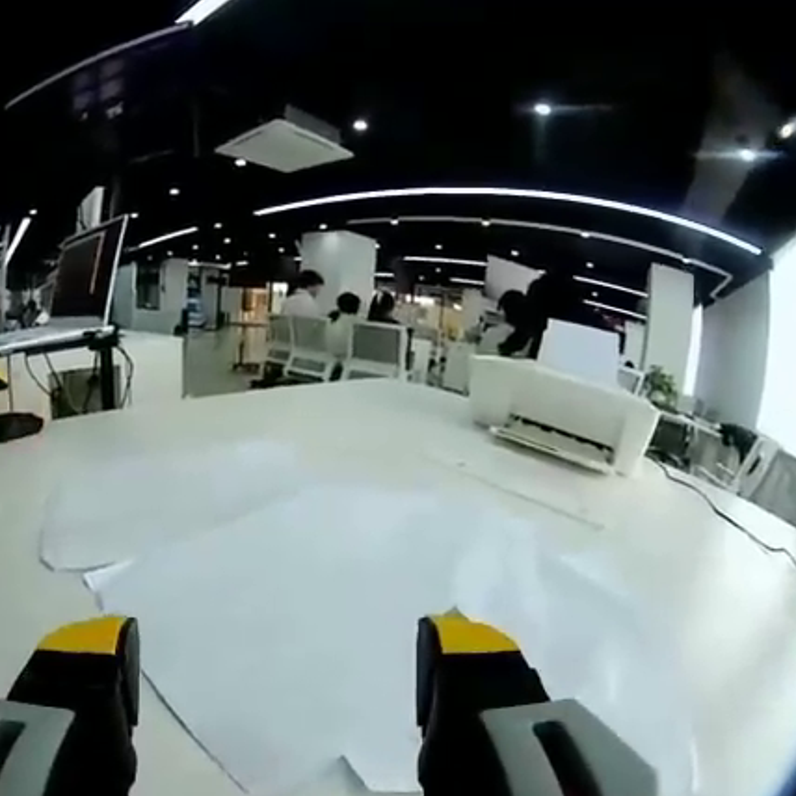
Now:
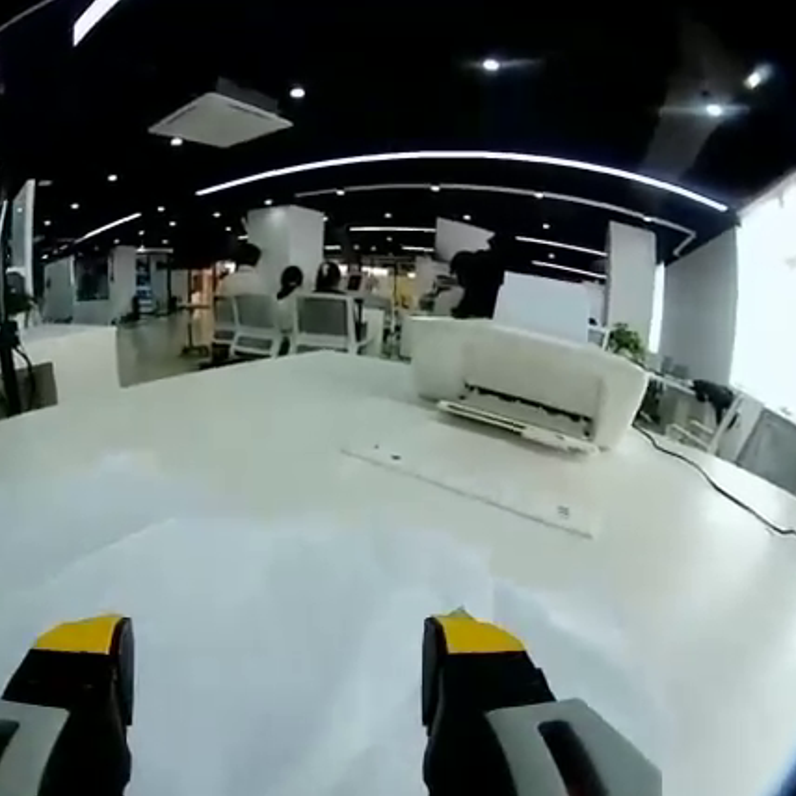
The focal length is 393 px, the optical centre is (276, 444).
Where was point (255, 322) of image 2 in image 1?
[309, 344]
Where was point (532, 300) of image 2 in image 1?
[572, 345]
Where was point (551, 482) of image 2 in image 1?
[575, 493]
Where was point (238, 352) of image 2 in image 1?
[292, 372]
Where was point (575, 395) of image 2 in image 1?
[600, 427]
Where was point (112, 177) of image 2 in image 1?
[174, 191]
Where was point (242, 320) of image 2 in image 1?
[297, 342]
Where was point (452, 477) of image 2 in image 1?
[501, 483]
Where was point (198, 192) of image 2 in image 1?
[256, 212]
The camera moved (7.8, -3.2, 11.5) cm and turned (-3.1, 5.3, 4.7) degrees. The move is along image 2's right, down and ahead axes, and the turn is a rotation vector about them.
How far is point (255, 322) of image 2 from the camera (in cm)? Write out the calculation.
Match in image 1: (309, 344)
Lens distortion: small
Without the rotation = (309, 344) rotated by (3.1, -5.3, -4.7) degrees = (264, 320)
Disparity in x = 264 − 255 = 9 px, too small to triangulate
Estimated depth ≈ 310.9 cm
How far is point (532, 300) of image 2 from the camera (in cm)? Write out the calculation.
Match in image 1: (572, 345)
Lens distortion: too large to triangulate
Estimated depth ≈ 69.8 cm
